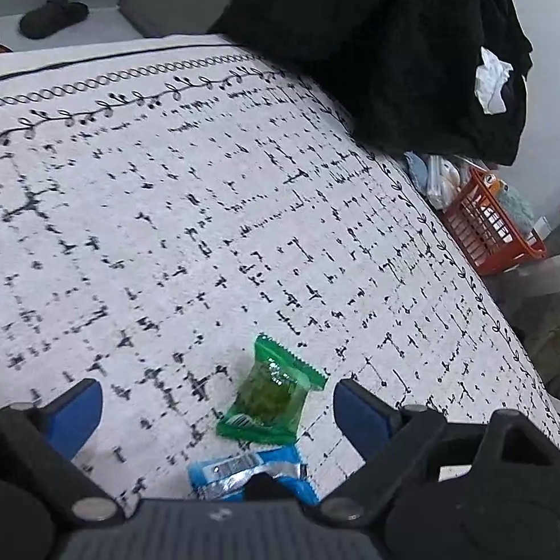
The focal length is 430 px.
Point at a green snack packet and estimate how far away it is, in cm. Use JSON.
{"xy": [269, 393], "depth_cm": 21.9}
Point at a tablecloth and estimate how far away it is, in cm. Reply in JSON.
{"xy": [138, 199], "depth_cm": 27.7}
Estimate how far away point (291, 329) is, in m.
0.280
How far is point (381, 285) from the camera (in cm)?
33.9
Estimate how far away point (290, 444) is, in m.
0.235
